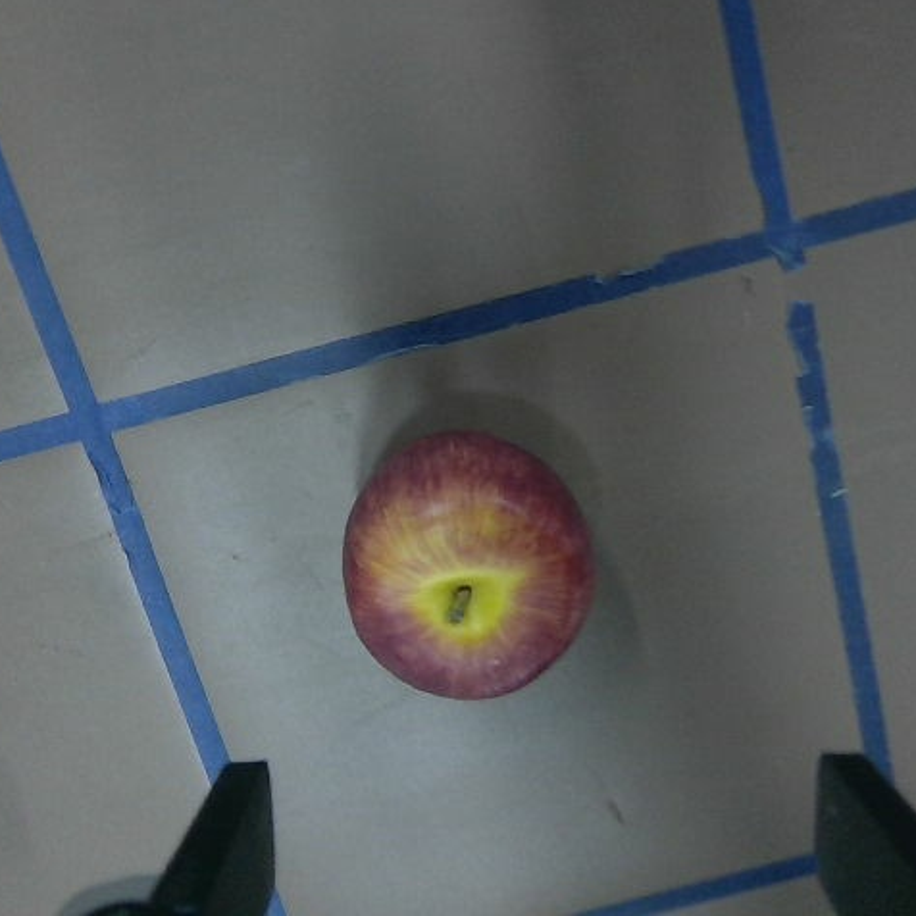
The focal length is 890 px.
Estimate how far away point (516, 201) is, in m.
0.286
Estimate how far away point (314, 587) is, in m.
0.315
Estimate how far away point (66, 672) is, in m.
0.318
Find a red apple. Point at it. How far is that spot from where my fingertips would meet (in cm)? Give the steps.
Where the fingertips would meet: at (538, 777), depth ≈ 16.0 cm
Red apple: at (470, 578), depth ≈ 24.9 cm
Forward = object depth - fingertip depth = 24.9 - 16.0 = 8.9 cm
Right of the fingertips ≈ -1.2 cm
Down from the fingertips ≈ -2.4 cm
Distance = √(forward² + right² + down²) = √(8.9² + (-1.2)² + (-2.4)²) = 9.3 cm
